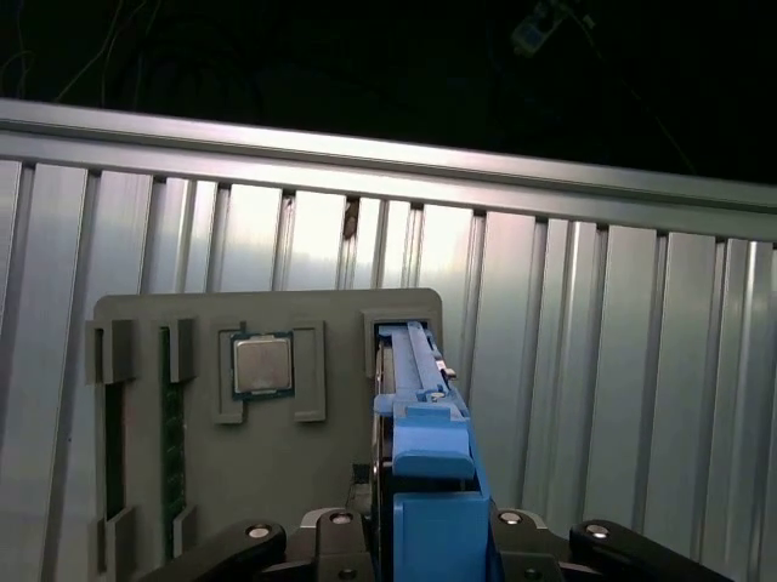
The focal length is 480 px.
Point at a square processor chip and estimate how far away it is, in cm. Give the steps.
Location: (262, 364)
Edges: (262, 335), (262, 395)
Span in pixels = 395 − 335 = 60 px
Physical span ≈ 3.5 cm
Depth = focal length × physical span / span in pixels = 480 × 3.5 / 60 = 28.0 cm
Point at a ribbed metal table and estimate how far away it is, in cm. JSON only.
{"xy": [607, 364], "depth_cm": 30.5}
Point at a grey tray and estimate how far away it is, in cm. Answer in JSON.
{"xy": [328, 318], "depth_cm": 28.6}
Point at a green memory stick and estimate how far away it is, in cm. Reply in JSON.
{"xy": [174, 424], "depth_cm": 27.4}
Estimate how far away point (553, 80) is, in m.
1.135
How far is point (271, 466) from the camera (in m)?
0.283
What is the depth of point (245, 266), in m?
0.296
